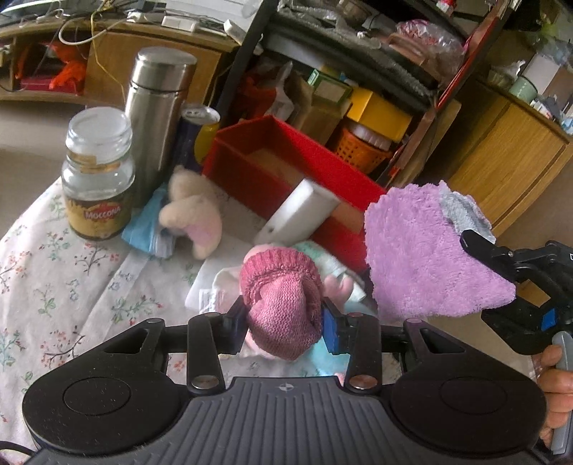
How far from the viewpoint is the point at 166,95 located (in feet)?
0.65

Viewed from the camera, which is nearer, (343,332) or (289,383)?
(289,383)

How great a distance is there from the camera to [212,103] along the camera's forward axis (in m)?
0.66

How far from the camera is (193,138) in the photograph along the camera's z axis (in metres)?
0.27

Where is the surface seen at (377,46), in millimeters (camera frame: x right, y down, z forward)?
(218, -464, 485)

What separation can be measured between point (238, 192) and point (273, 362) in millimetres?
232

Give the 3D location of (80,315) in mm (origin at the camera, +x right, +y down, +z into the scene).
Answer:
(-191, 69, 188)

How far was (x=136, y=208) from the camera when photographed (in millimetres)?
287

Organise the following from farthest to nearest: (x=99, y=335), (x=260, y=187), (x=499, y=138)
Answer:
(x=499, y=138)
(x=260, y=187)
(x=99, y=335)

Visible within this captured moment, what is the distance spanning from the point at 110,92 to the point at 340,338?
85.2 centimetres

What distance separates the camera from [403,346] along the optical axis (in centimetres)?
8.4

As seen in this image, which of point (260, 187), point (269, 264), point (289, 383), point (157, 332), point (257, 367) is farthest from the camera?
point (260, 187)

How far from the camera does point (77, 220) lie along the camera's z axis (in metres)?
0.20

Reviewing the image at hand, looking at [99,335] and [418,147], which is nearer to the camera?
[99,335]

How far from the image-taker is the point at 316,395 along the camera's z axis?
55 mm

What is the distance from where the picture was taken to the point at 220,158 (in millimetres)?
351

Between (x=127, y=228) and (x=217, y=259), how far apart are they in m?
0.10

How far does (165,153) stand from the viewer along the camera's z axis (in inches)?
10.36

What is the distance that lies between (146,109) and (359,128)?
2.518 ft

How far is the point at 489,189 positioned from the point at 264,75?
0.78 m

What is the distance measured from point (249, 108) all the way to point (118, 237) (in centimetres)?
62.0

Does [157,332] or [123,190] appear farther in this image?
[123,190]

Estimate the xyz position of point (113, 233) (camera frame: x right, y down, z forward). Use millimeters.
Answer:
(-178, -8, 236)
